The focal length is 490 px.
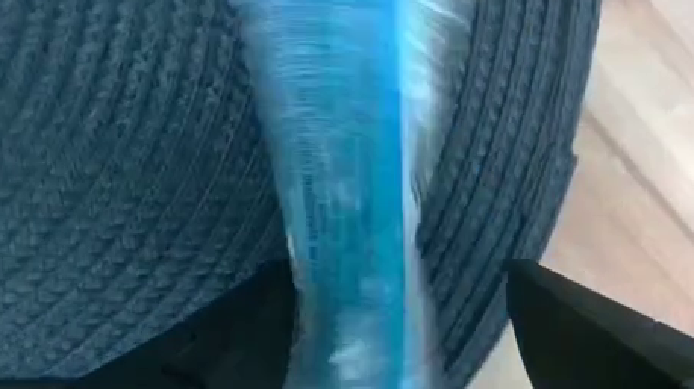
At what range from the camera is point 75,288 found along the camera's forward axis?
0.348 feet

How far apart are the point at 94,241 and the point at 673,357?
0.346 ft

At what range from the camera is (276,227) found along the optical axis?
0.11m

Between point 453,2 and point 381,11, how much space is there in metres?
0.02

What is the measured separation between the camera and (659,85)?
0.12 m

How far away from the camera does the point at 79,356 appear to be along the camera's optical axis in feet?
0.36

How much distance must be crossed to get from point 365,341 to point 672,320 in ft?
0.28

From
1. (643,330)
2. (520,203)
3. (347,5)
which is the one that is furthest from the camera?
(520,203)

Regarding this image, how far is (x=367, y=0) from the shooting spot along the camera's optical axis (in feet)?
0.30

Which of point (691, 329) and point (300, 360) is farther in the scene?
point (691, 329)

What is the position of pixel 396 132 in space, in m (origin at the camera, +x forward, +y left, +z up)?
(0.098, -0.010, 0.012)

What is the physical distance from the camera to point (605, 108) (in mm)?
114

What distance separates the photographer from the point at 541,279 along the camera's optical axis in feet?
0.31

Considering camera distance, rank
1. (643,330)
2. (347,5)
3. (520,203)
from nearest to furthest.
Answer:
(643,330), (347,5), (520,203)

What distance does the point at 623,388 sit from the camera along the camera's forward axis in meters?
0.07

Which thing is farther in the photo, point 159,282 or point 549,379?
point 159,282

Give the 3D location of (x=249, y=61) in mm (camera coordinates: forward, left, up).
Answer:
(98, 19, 26)

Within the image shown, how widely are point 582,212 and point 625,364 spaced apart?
0.191ft

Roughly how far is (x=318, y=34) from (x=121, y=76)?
0.135 ft

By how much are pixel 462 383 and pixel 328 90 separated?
3.07 inches

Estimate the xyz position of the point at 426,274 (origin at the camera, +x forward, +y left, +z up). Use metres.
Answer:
(0.110, -0.018, -0.018)

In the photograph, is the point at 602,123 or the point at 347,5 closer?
the point at 347,5

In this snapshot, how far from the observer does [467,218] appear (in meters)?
0.11
